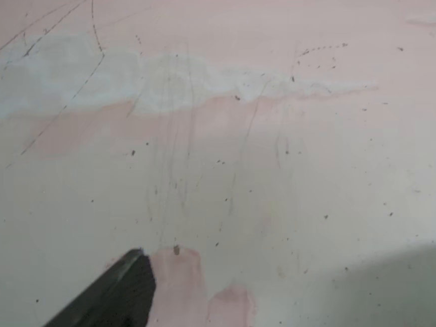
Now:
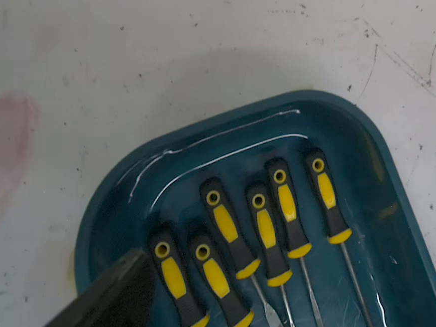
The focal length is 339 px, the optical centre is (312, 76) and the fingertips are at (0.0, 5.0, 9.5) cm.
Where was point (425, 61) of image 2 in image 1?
out of view
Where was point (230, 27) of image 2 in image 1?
[424, 218]
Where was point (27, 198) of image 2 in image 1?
out of view
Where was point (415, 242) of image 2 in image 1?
out of view
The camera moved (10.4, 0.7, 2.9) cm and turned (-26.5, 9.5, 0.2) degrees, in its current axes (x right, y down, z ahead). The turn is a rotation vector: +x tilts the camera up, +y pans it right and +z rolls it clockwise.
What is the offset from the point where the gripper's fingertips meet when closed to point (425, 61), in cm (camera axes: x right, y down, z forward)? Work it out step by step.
In image 1: out of view, so can't triangulate
Depth ~ 29.5 cm
Right of the camera = (x - centre x) * depth / focal length = (425 - 312) * 29.5 / 339 = 9.8 cm
Down from the camera = (y - centre y) * depth / focal length = (61 - 76) * 29.5 / 339 = -1.3 cm
Offset = (right, down, depth) - fingertips = (9.8, -1.3, 29.5) - (0.0, 5.0, 9.5) = (9.8, -6.3, 20.0) cm
Between the fingers? no
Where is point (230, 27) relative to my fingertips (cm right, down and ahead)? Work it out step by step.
In image 1: (424, 218)
Lens distortion: small
With the camera's turn undone = (424, 218) rotated by (26.5, -9.5, -0.2) degrees = (358, 51)
Shift in x = 358 - 230 = 128 px
Pixels from centre = 358 - 312 = 46 px
Depth = (focal length * move right - pixels from centre * move ahead) / shift = (339 * 10.4 - 46 * 2.9) / 128 = (3525.6 - 133.4) / 128 = 3392.2 / 128 = 26.5 cm
Right of the camera ~ -6.4 cm
Down from the camera ~ -3.6 cm
Offset = (right, down, depth) - fingertips = (-6.4, -3.6, 26.5) - (0.0, 5.0, 9.5) = (-6.4, -8.6, 17.0) cm
Between the fingers? no
